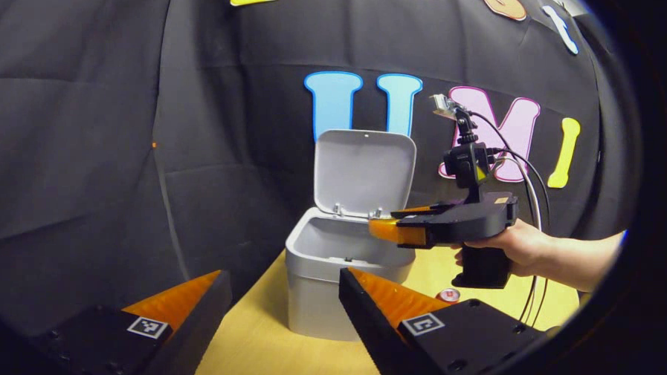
Query: In the actual world, point (84, 145) is how far from point (195, 103) in mm?
Result: 395 millimeters.
Query: Point (84, 145) or point (272, 163): which one is nearer the camera?
Result: Point (84, 145).
Query: Which one is closer to the lens, point (209, 195) or point (175, 160), in this image?
Result: Point (175, 160).
